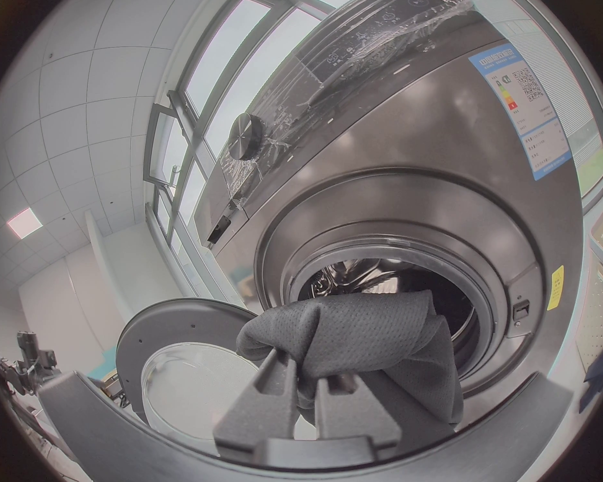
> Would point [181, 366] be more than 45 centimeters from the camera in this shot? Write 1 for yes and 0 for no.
0
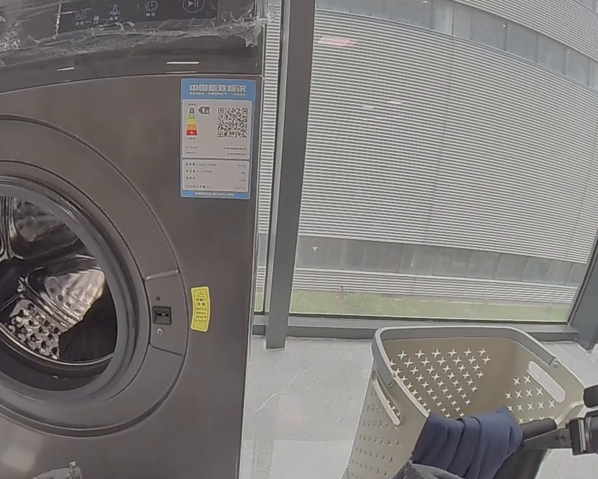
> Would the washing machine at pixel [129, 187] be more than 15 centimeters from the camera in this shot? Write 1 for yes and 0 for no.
1
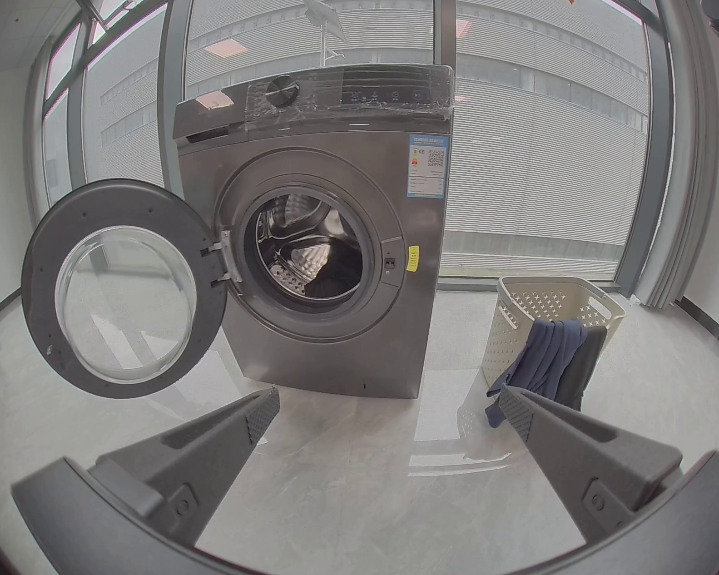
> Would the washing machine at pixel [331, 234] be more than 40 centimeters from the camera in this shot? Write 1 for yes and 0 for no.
1
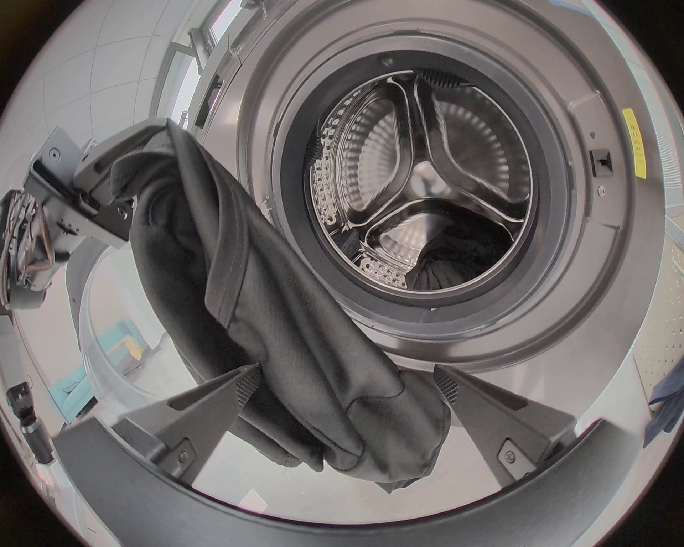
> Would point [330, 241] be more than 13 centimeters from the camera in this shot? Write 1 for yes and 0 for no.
1
